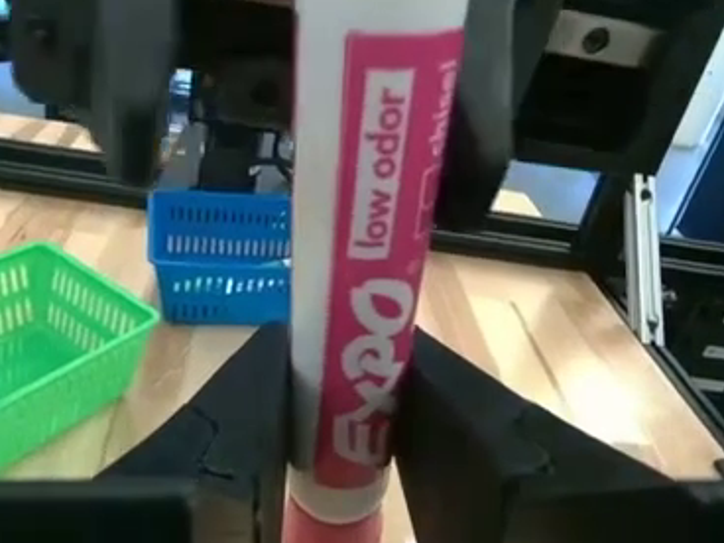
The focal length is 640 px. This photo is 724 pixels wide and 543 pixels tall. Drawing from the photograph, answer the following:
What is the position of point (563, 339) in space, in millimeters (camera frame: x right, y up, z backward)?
(160, -54, -537)

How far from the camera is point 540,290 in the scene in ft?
1.967

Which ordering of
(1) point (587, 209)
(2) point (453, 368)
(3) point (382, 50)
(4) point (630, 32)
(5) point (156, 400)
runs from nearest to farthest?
1. (3) point (382, 50)
2. (2) point (453, 368)
3. (4) point (630, 32)
4. (5) point (156, 400)
5. (1) point (587, 209)

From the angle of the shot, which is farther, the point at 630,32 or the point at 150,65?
the point at 630,32

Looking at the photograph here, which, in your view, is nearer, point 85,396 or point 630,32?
point 630,32

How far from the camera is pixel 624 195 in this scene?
1.993 feet

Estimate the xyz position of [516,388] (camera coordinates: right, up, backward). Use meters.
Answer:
(0.106, -0.081, -0.466)

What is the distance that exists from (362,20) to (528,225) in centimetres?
63.1

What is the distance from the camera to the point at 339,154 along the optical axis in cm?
6.9

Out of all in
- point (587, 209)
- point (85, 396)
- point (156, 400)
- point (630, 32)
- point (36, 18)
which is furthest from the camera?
point (587, 209)

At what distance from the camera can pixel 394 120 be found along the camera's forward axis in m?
0.068

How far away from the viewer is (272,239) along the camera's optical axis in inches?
21.08

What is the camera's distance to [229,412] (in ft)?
0.235

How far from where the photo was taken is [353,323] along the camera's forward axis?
3.18 inches

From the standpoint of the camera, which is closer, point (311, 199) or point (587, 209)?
point (311, 199)

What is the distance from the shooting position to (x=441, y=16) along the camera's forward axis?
0.208ft

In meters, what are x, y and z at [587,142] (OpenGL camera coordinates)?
(0.055, 0.032, -0.163)

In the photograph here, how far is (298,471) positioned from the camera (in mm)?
95

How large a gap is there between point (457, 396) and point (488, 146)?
1.19 inches

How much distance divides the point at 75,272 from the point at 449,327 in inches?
11.13

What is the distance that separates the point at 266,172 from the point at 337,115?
1.678 ft

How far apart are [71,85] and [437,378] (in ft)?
0.289
